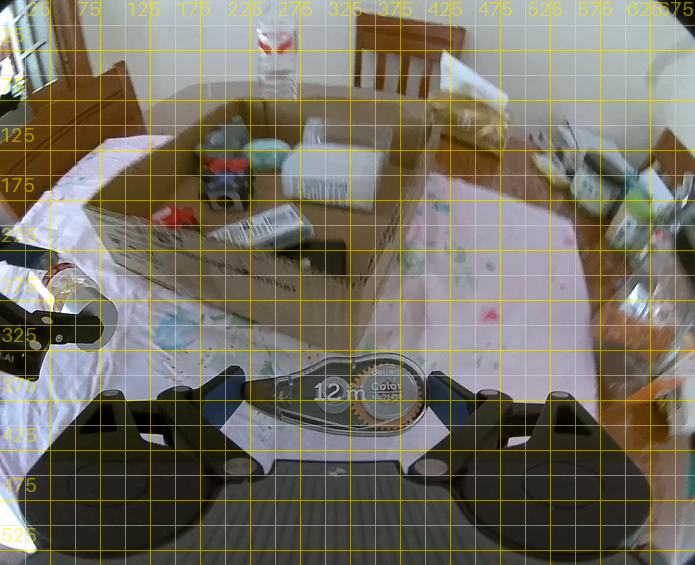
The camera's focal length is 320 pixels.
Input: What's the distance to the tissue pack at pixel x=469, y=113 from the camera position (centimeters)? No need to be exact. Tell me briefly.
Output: I'd say 38 centimetres.
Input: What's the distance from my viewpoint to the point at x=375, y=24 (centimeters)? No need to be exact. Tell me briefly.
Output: The point at x=375, y=24 sits about 82 centimetres away.
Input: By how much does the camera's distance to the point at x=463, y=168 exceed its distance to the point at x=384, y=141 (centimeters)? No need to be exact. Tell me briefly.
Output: The point at x=463, y=168 is farther by 8 centimetres.
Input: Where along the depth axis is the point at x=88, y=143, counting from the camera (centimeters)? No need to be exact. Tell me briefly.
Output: It's roughly 47 centimetres from the lens.
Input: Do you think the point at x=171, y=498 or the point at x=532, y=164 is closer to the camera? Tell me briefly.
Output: It looks like the point at x=171, y=498 is nearer.
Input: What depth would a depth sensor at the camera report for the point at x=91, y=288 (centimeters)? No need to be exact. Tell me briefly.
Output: It's 16 centimetres away.
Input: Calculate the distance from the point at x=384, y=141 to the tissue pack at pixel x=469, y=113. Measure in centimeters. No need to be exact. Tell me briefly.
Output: Somewhere around 20 centimetres.
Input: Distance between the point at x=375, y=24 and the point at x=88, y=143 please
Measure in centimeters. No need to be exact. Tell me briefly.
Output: ~97 centimetres
